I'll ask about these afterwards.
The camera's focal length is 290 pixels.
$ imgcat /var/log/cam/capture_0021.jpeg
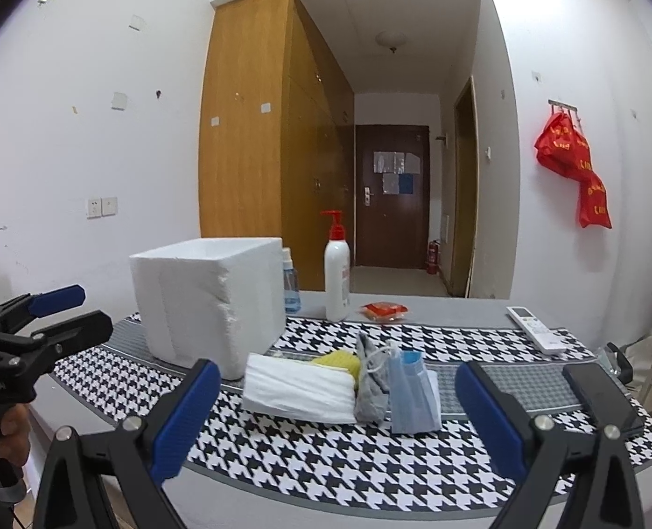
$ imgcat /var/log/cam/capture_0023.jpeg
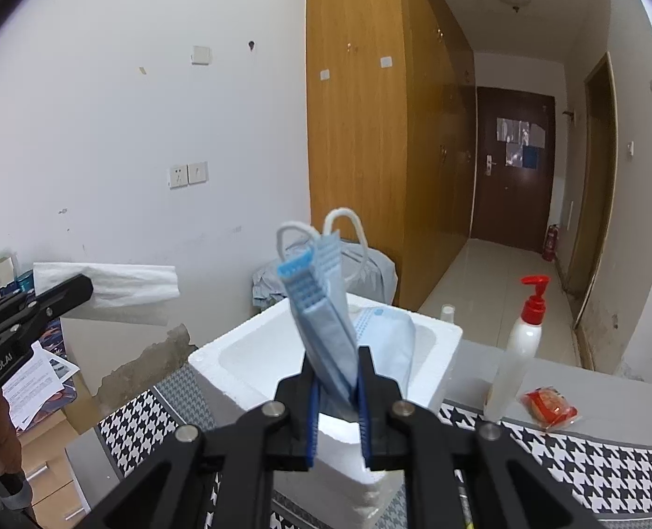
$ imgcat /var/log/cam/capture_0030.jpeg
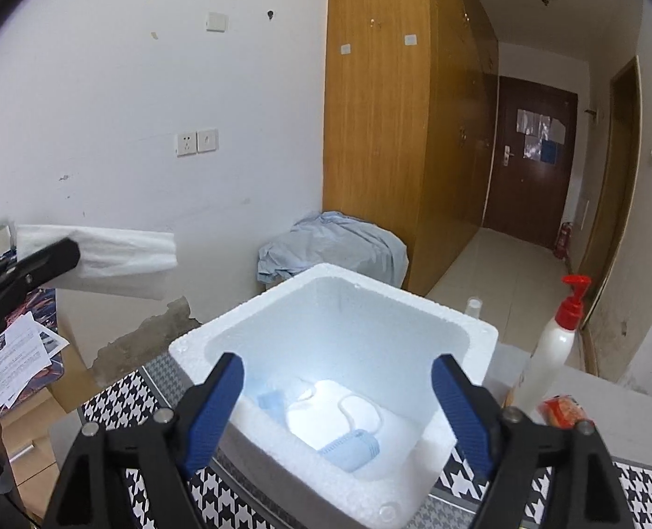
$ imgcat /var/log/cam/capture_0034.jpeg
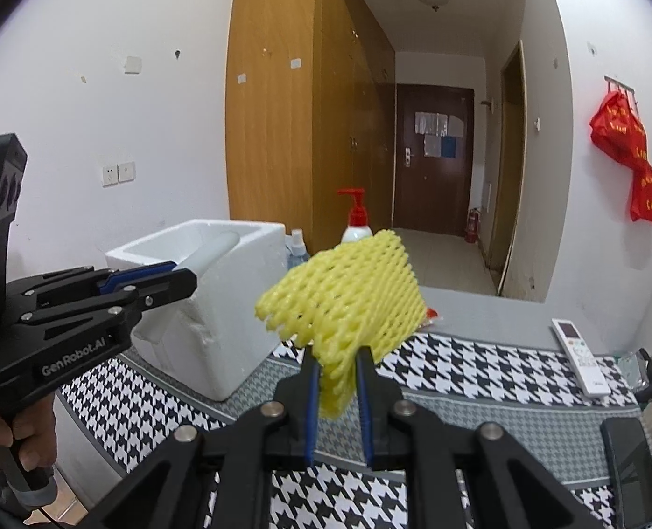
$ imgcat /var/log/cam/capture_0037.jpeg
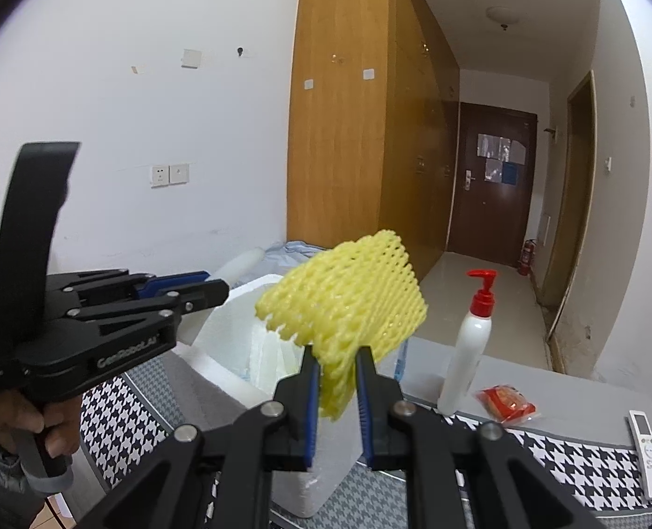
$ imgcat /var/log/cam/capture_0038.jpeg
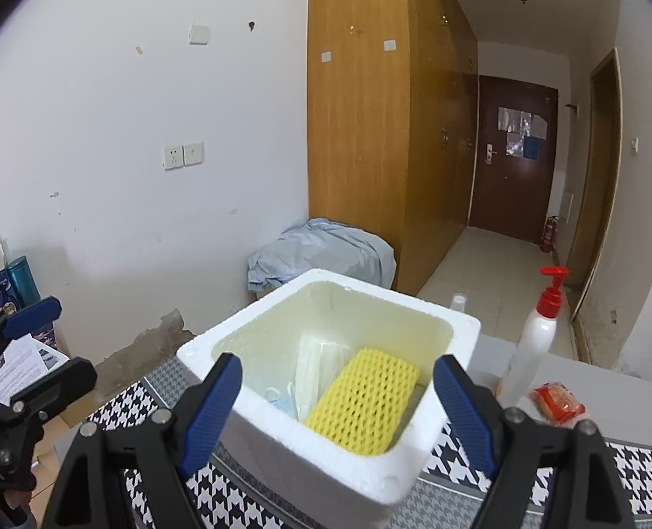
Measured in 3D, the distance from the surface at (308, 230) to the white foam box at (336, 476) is 149.2 cm.
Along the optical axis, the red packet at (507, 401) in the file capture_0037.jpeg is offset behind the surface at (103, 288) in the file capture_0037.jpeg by 15.8 cm.
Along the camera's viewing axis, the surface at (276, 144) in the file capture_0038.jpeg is 132.6 cm out.
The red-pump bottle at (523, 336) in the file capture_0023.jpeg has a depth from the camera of 24.8 cm.
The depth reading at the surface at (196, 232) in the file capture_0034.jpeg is 40.5 cm.
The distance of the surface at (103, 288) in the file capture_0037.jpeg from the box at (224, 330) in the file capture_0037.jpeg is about 15.5 cm.
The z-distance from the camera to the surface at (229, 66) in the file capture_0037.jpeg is 105.5 cm.
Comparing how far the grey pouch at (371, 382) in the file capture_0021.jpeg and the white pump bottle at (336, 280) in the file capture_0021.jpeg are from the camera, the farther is the white pump bottle.
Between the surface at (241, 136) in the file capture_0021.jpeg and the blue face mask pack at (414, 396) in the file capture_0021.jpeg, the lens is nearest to the blue face mask pack at (414, 396) in the file capture_0021.jpeg.
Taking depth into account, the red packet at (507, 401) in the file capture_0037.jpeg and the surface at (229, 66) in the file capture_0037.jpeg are 152.8 cm apart.
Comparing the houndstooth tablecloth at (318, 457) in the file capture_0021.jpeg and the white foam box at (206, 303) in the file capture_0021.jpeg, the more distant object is the white foam box.
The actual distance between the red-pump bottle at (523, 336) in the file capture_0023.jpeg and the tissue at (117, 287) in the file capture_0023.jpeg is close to 37.9 cm.
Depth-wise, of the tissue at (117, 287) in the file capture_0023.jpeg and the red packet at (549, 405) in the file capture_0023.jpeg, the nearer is the tissue.
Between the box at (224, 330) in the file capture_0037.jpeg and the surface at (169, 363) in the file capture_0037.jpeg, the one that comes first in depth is the surface at (169, 363) in the file capture_0037.jpeg.
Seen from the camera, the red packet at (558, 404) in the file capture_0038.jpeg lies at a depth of 24.4 cm.
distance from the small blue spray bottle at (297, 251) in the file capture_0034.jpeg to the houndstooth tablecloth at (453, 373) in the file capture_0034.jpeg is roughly 29.7 cm
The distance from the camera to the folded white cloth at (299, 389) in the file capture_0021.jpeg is 26.0 cm.
